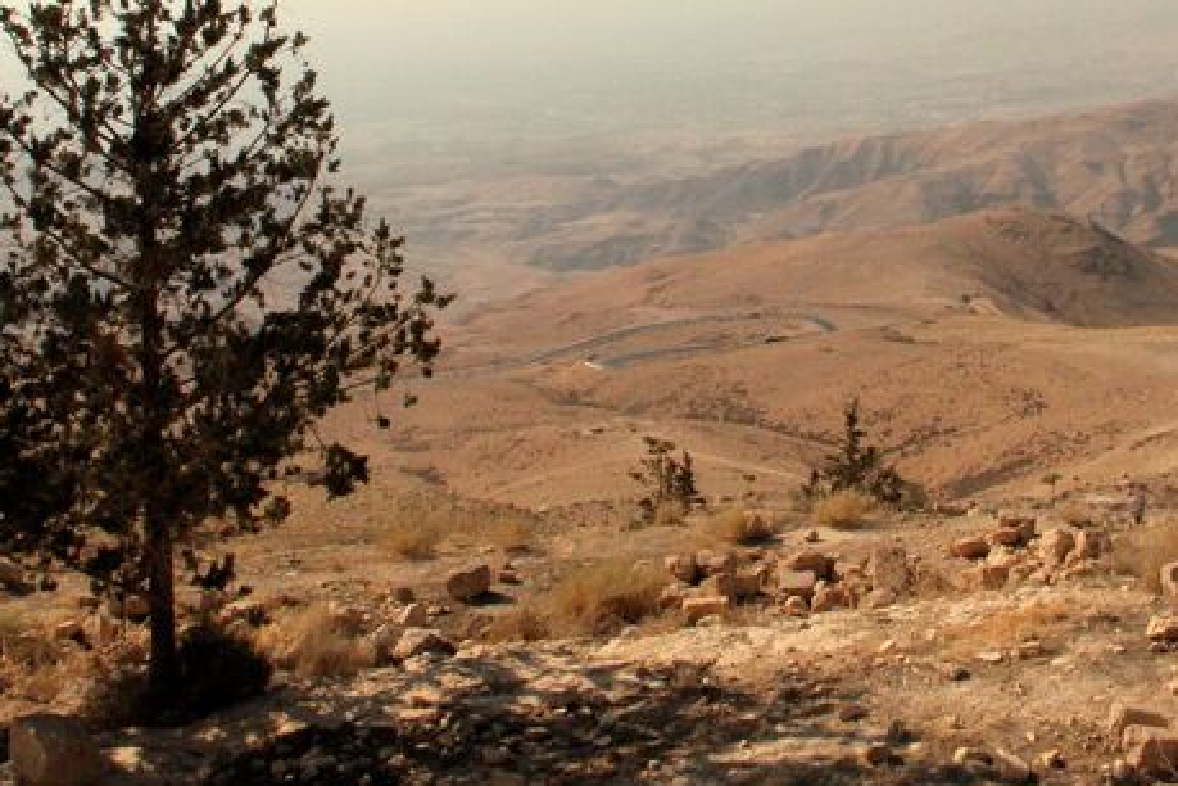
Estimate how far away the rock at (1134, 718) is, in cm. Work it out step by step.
Opposite edges: (1107, 737), (1166, 717)
Actual size: about 36.4 cm
Size in pixels = sqrt((1166 - 1107)^2 + (737 - 717)^2) = 62 px
Focal length: about 1360 px
Depth = focal length * actual size / size in pixels = 1360 * 36.4 / 62 = 798.5 cm
